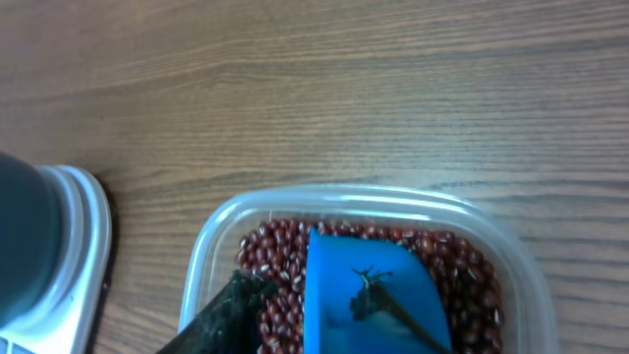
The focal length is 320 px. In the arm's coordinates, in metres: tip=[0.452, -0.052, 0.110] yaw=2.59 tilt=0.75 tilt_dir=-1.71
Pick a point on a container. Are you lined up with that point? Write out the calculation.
Container: pixel (534, 319)
Spot straight below the gripper: (376, 273)
Error right in the picture ≈ 0.083 m
Error up in the picture ≈ -0.022 m
Picture right, in the arm's axes = (cos(yaw), sin(yaw)) = (cos(2.59), sin(2.59)) = (-0.852, 0.524)
Picture up, in the arm's axes = (-sin(yaw), cos(yaw)) = (-0.524, -0.852)
Move = error right × picture right + error up × picture up = 0.083 × (-0.852, 0.524) + (-0.022) × (-0.524, -0.852) = (-0.059, 0.062) m
Goal = tip + move = (0.452, -0.052) + (-0.059, 0.062) = (0.393, 0.010) m
Distance to move = √((-0.059)² + 0.062²) = 0.086 m
Lined up (within 0.02 m)? 0.086 ≥ 0.02, so no
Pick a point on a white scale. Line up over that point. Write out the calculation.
White scale: pixel (51, 329)
Spot straight below the gripper: (376, 273)
Error right in the picture ≈ -0.272 m
Error up in the picture ≈ -0.054 m
Picture right, in the arm's axes = (cos(yaw), sin(yaw)) = (cos(2.59), sin(2.59)) = (-0.852, 0.524)
Picture up, in the arm's axes = (-sin(yaw), cos(yaw)) = (-0.524, -0.852)
Move = error right × picture right + error up × picture up = -0.272 × (-0.852, 0.524) + (-0.054) × (-0.524, -0.852) = (0.260, -0.097) m
Goal = tip + move = (0.452, -0.052) + (0.260, -0.097) = (0.712, -0.149) m
Distance to move = √(0.260² + (-0.097)²) = 0.278 m
Already lined up (within 0.02 m)? 0.278 ≥ 0.02, so no
